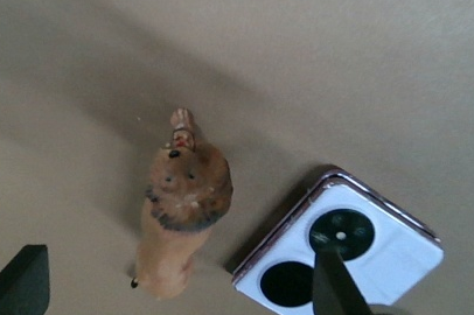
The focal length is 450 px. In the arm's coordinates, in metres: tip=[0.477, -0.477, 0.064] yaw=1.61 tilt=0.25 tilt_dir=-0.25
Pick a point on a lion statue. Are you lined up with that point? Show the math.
Lion statue: pixel (178, 218)
Where the gripper would land: (188, 244)
Offset right in the picture ≈ 0.000 m
Offset up in the picture ≈ 0.026 m
Picture right, in the arm's axes = (cos(yaw), sin(yaw)) = (cos(1.61), sin(1.61)) = (-0.039, 0.999)
Picture up, in the arm's axes = (-sin(yaw), cos(yaw)) = (-0.999, -0.039)
Move = offset right × picture right + offset up × picture up = 0.000 × (-0.039, 0.999) + 0.026 × (-0.999, -0.039) = (-0.026, -0.001) m
Target = tip + move = (0.477, -0.477) + (-0.026, -0.001) = (0.451, -0.478) m
Distance to move = √((-0.026)² + (-0.001)²) = 0.026 m
Lined up (within 0.02 m)? 0.026 ≥ 0.02, so no
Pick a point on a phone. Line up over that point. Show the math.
Phone: pixel (384, 256)
Where the gripper would land: (188, 244)
Offset right in the picture ≈ 0.093 m
Offset up in the picture ≈ -0.033 m
Picture right, in the arm's axes = (cos(yaw), sin(yaw)) = (cos(1.61), sin(1.61)) = (-0.039, 0.999)
Picture up, in the arm's axes = (-sin(yaw), cos(yaw)) = (-0.999, -0.039)
Move = offset right × picture right + offset up × picture up = 0.093 × (-0.039, 0.999) + (-0.033) × (-0.999, -0.039) = (0.029, 0.094) m
Target = tip + move = (0.477, -0.477) + (0.029, 0.094) = (0.506, -0.383) m
Distance to move = √(0.029² + 0.094²) = 0.098 m
Lined up already (within 0.02 m)? 0.098 ≥ 0.02, so no
